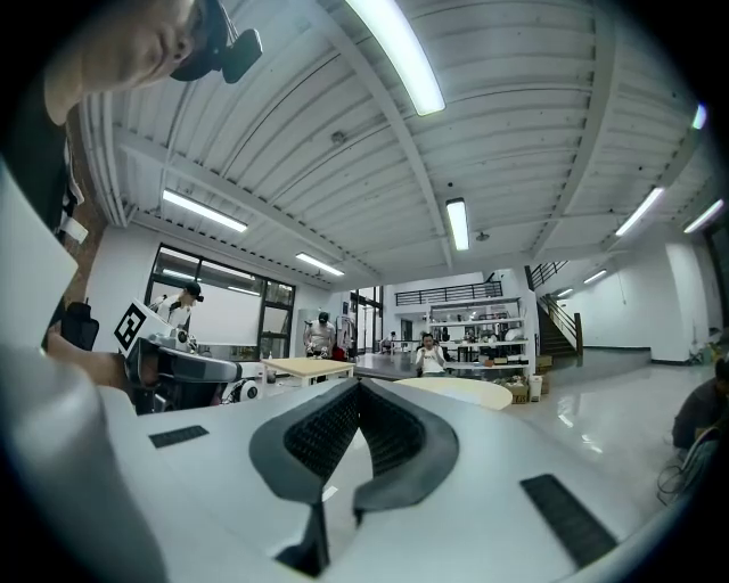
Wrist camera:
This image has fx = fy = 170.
* **viewer distance to the point at (277, 315) (meters):** 4.32
* **the point at (268, 342) vs the point at (316, 205) nearer:** point at (316, 205)
* **the point at (425, 276) camera range (meters):** 4.08
* **the point at (268, 385) camera depth (meters):** 3.10
* **the point at (335, 147) vs the point at (414, 214) farther:** point at (414, 214)
